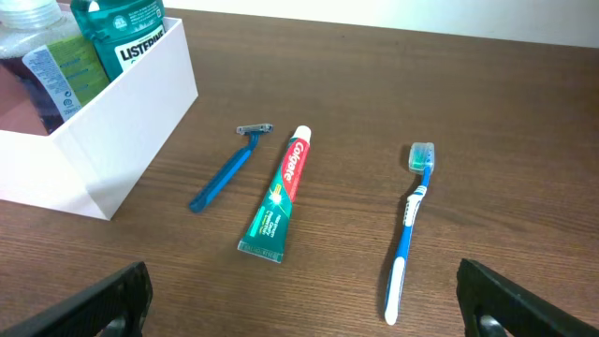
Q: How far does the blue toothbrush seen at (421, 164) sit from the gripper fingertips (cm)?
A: roughly 24.4 cm
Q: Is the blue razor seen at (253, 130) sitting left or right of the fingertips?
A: left
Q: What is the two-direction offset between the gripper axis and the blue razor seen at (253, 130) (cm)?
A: 5.0 cm to the left / 3.1 cm down
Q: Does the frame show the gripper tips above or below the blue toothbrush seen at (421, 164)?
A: below
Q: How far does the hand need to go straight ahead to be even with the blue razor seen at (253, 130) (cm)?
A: roughly 24.9 cm
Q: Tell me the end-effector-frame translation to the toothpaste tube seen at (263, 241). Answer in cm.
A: 2.7 cm to the left / 8.0 cm down / 12.0 cm forward
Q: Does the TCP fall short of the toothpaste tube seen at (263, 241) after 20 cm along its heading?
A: no
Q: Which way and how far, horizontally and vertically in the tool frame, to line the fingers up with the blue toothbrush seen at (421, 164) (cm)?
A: 12.3 cm to the right / 5.1 cm down
